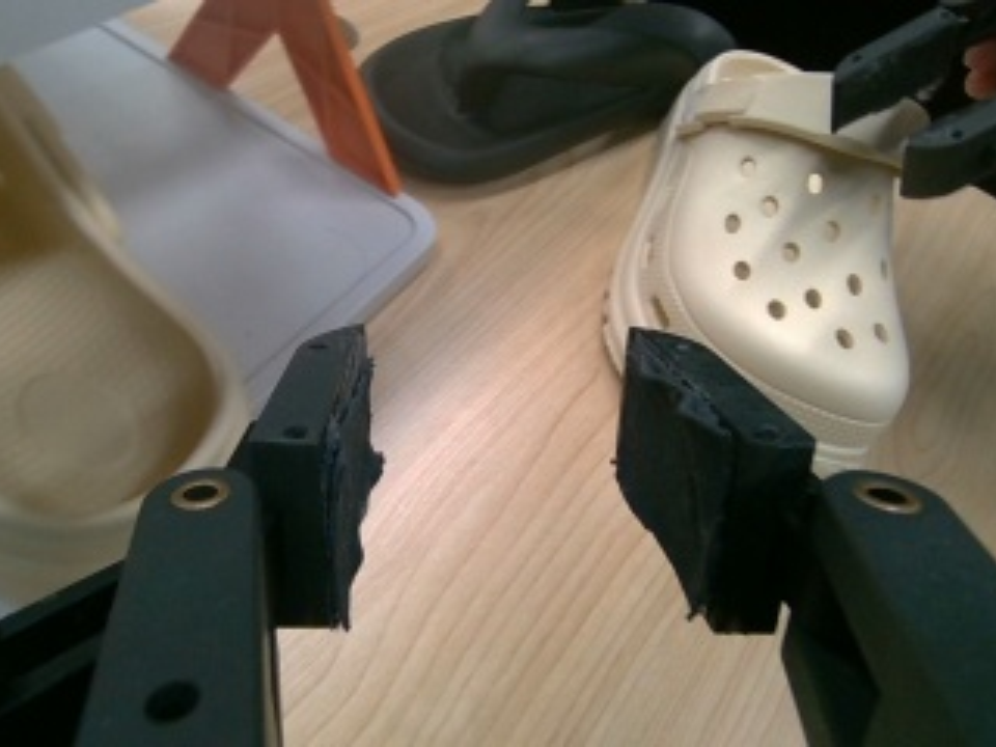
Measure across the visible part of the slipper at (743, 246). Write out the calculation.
True span ≈ 11.0 cm
Opposite edges: (640, 212), (894, 297)
Apparent span = √((894 - 640)² + (297 - 212)²) = 268 px
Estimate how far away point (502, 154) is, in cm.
33.8
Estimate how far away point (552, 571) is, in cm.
23.6
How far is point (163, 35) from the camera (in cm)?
37.1
